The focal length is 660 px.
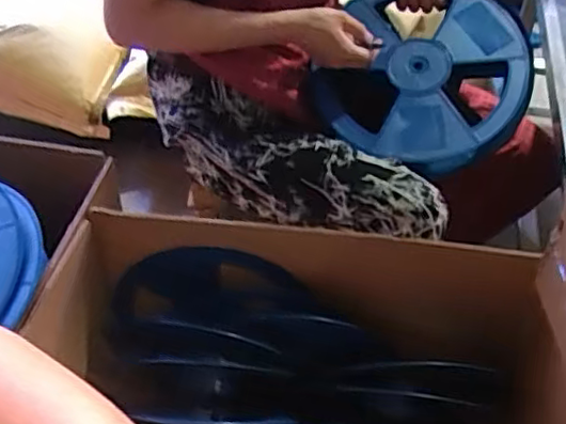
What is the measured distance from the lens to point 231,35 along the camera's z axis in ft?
3.159

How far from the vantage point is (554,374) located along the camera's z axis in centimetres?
77.3

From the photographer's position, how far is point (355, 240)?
2.859ft

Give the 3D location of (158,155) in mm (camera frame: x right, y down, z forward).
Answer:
(-264, -119, 1449)

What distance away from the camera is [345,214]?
0.902m

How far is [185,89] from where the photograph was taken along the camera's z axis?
1.035 m

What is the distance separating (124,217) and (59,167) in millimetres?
170

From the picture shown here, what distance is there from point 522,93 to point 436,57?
144mm

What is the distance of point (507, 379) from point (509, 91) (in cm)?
43.9

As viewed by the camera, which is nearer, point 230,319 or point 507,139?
point 230,319

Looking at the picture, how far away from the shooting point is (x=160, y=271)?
95.3 cm

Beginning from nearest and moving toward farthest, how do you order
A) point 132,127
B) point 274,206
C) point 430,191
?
point 430,191 → point 274,206 → point 132,127

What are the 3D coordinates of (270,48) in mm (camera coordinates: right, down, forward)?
(-16, -237, 979)

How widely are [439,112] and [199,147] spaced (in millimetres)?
373

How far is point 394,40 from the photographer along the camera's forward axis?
41.08 inches

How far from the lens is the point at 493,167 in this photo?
1.085 metres

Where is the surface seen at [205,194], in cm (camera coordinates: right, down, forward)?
(-12.8, -2.7, 112.6)

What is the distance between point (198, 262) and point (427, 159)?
36.2 cm

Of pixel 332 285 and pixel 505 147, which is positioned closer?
pixel 332 285

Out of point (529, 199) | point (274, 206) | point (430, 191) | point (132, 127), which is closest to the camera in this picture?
point (430, 191)

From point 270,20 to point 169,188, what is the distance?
0.609 m

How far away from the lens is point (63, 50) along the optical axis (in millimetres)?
1464

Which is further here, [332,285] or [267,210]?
[267,210]
